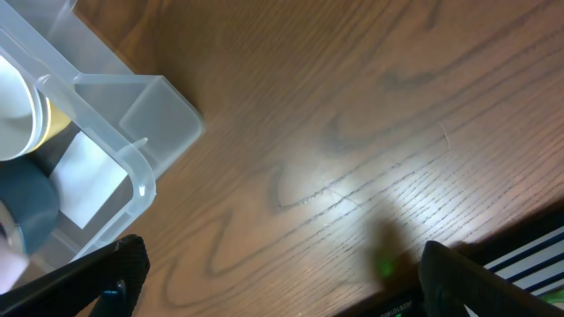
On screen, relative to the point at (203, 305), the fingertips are higher.
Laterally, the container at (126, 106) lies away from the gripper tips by 16.0 centimetres left.
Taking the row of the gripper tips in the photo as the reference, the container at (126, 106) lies above it.
